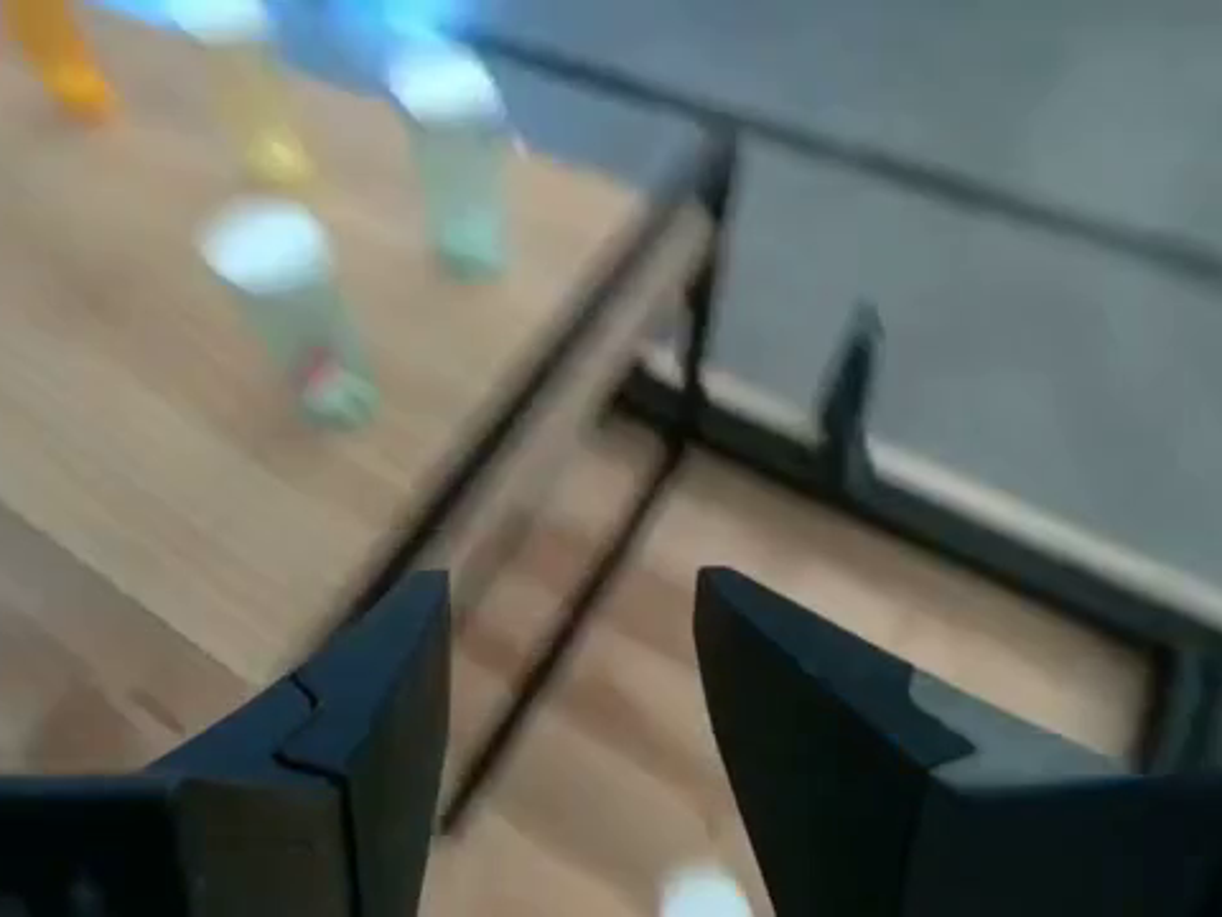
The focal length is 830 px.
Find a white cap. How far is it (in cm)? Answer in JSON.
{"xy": [263, 243], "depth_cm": 19.4}
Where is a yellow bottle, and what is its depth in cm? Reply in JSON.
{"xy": [255, 118], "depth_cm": 27.4}
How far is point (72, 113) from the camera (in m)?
0.329
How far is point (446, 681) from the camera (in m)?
0.097
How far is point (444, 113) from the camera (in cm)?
21.5
